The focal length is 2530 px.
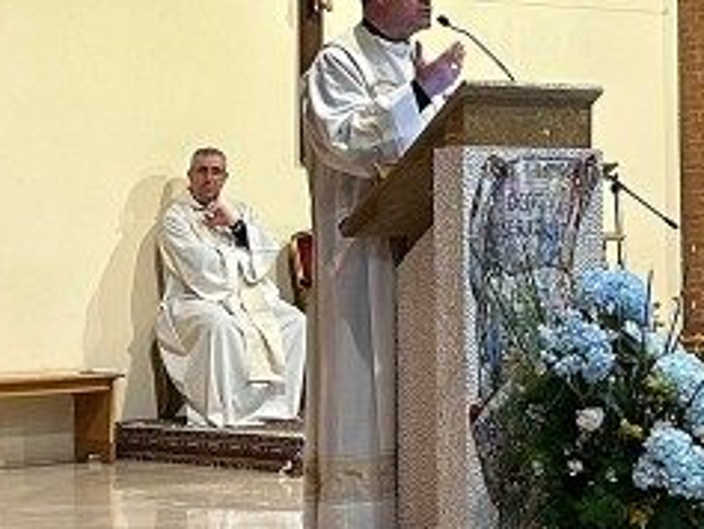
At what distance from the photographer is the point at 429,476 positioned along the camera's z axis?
5989 millimetres

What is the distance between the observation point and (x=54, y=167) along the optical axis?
1109 centimetres

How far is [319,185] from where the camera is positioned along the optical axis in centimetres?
627

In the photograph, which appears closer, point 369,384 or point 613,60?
point 369,384

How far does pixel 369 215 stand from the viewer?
6029 millimetres

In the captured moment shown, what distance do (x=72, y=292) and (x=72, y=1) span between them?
1.27 metres

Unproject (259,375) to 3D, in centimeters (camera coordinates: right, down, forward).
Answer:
(-40, 48, 1113)

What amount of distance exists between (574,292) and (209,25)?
19.9ft

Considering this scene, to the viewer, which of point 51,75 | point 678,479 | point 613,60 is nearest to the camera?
point 678,479

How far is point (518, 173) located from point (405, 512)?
0.91m

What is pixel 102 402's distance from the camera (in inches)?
437

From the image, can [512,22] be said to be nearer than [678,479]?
No

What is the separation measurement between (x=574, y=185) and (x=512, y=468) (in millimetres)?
689

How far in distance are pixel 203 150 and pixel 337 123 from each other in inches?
209

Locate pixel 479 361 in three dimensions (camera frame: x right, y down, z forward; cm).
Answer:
(29, 22, 576)

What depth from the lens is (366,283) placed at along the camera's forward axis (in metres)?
6.12

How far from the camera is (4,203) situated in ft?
35.8

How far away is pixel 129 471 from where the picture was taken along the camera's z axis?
34.8 feet

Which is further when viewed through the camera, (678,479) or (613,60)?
(613,60)

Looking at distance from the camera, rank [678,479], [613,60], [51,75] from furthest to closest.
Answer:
1. [613,60]
2. [51,75]
3. [678,479]

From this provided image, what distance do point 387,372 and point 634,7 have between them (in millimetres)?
7473

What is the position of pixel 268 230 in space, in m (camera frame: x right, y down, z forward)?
(-0.38, -0.16, 11.78)

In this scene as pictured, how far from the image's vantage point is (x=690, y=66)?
44.0ft
